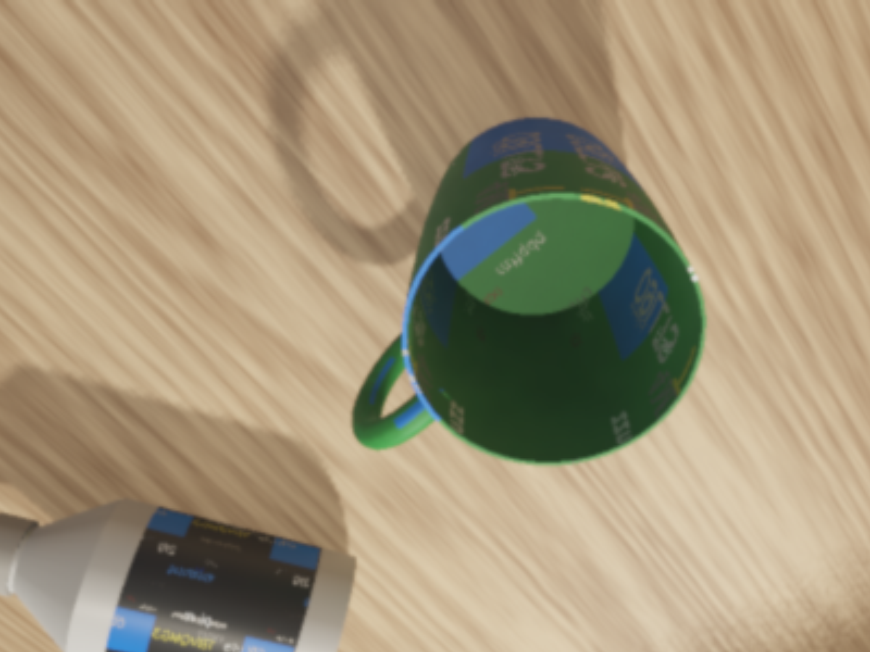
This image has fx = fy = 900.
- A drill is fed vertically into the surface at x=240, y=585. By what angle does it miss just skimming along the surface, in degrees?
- About 29 deg
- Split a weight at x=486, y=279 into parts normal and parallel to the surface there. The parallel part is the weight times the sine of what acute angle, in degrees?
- About 0 deg
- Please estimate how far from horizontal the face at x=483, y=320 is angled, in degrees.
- About 85 deg
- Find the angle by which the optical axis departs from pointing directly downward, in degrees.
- About 26 deg
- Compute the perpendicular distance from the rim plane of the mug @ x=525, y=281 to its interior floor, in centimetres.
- About 9.0 cm
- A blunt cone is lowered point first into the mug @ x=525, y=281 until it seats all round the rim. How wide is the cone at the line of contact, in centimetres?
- About 7.8 cm
